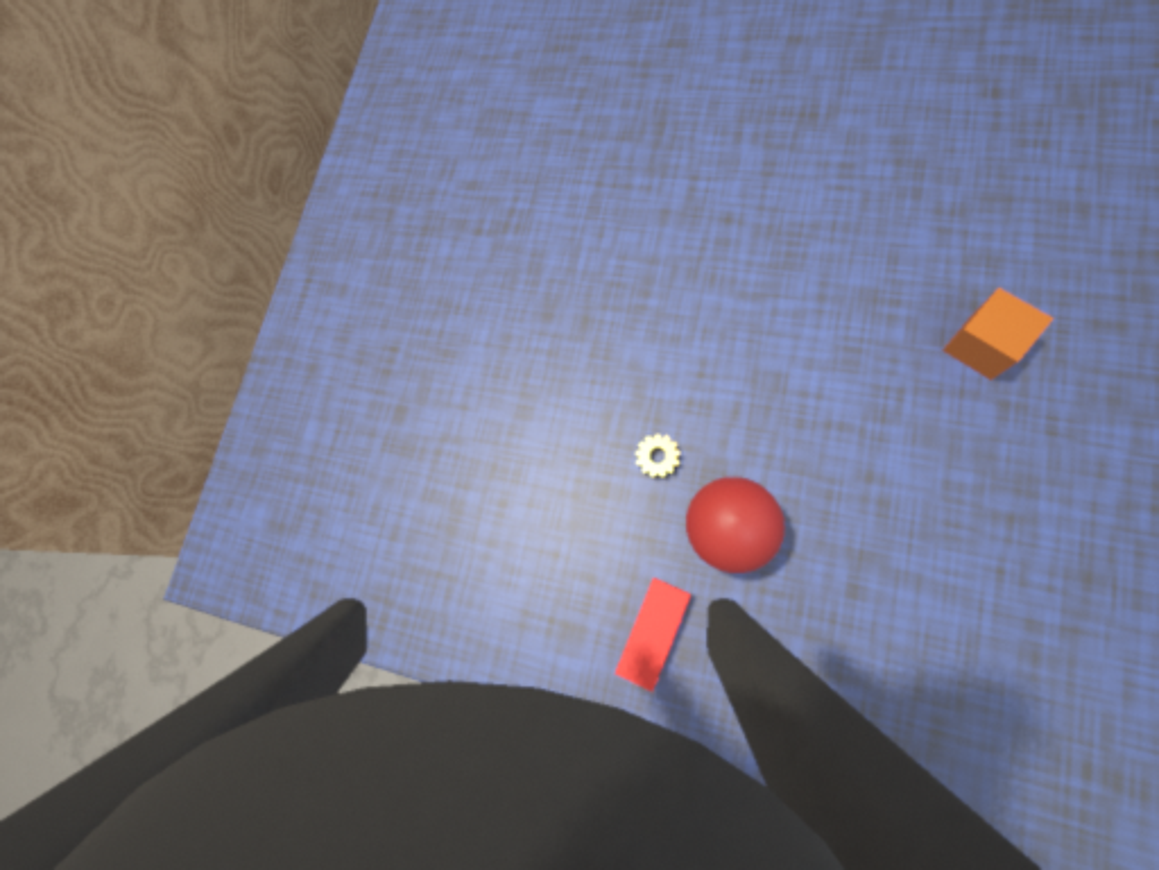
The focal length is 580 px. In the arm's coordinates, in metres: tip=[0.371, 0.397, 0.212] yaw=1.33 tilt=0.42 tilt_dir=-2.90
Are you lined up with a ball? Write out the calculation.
Ball: pixel (734, 524)
Where the gripper would land: (631, 600)
Offset right in the image ≈ 0.056 m
Offset up in the image ≈ 0.037 m
Image right, in the arm's axes = (cos(yaw), sin(yaw)) = (cos(1.33), sin(1.33)) = (0.238, 0.971)
Image up, in the arm's axes = (-sin(yaw), cos(yaw)) = (-0.971, 0.238)
Move = offset right × image right + offset up × image up = 0.056 × (0.238, 0.971) + 0.037 × (-0.971, 0.238) = (-0.023, 0.063) m
New position = tip + move = (0.371, 0.397) + (-0.023, 0.063) = (0.348, 0.460) m
Length of the move = √((-0.023)² + 0.063²) = 0.067 m
Lined up (within 0.02 m)? 0.067 ≥ 0.02, so no
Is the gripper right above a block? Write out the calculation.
Block: pixel (653, 635)
Where the gripper would land: (631, 600)
Offset right in the image ≈ 0.013 m
Offset up in the image ≈ -0.018 m
Image right, in the arm's axes = (cos(yaw), sin(yaw)) = (cos(1.33), sin(1.33)) = (0.238, 0.971)
Image up, in the arm's axes = (-sin(yaw), cos(yaw)) = (-0.971, 0.238)
Move = offset right × image right + offset up × image up = 0.013 × (0.238, 0.971) + (-0.018) × (-0.971, 0.238) = (0.021, 0.008) m
New position = tip + move = (0.371, 0.397) + (0.021, 0.008) = (0.392, 0.405) m
Length of the move = √(0.021² + 0.008²) = 0.022 m
Lined up (within 0.02 m)? 0.022 ≥ 0.02, so no
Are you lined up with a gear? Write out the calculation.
Gear: pixel (657, 447)
Where the gripper would land: (631, 600)
Offset right in the image ≈ 0.017 m
Offset up in the image ≈ 0.087 m
Image right, in the arm's axes = (cos(yaw), sin(yaw)) = (cos(1.33), sin(1.33)) = (0.238, 0.971)
Image up, in the arm's axes = (-sin(yaw), cos(yaw)) = (-0.971, 0.238)
Move = offset right × image right + offset up × image up = 0.017 × (0.238, 0.971) + 0.087 × (-0.971, 0.238) = (-0.080, 0.037) m
New position = tip + move = (0.371, 0.397) + (-0.080, 0.037) = (0.291, 0.434) m
Length of the move = √((-0.080)² + 0.037²) = 0.088 m
Lined up (within 0.02 m)? 0.088 ≥ 0.02, so no
